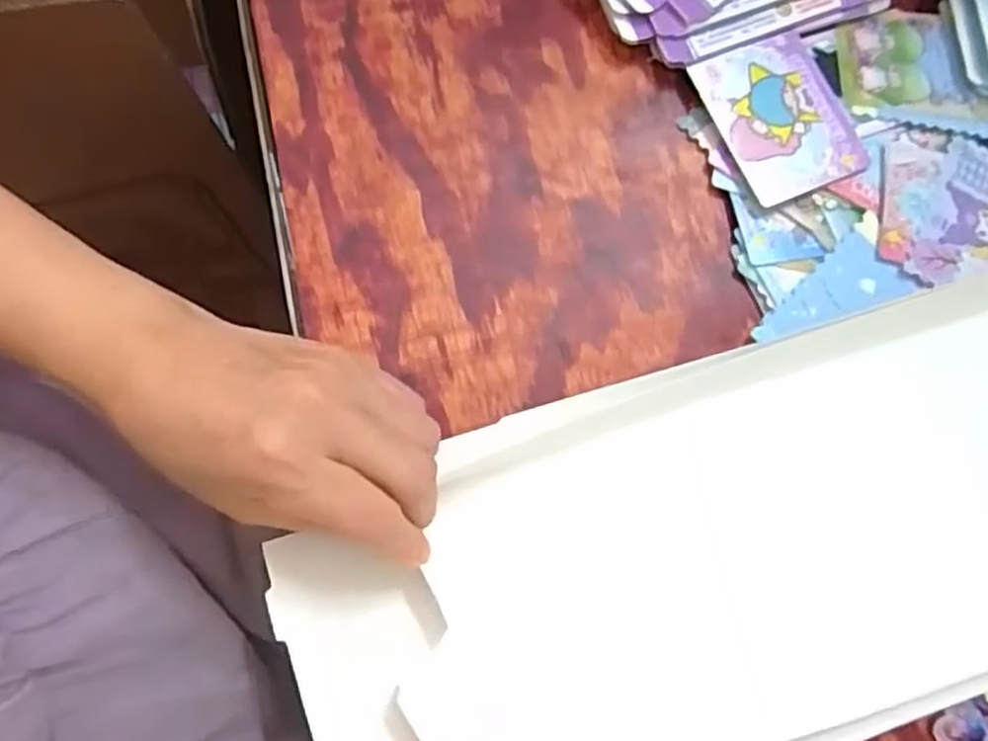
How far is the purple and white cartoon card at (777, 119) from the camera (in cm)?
37.4
